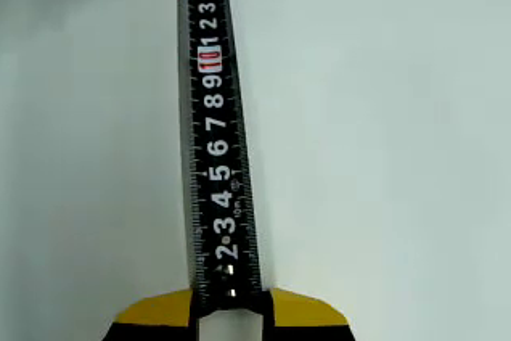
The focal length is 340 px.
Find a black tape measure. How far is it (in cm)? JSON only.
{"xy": [222, 230], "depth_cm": 11.5}
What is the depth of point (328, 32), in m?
0.161
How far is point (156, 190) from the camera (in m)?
0.140
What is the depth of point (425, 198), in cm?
13.4
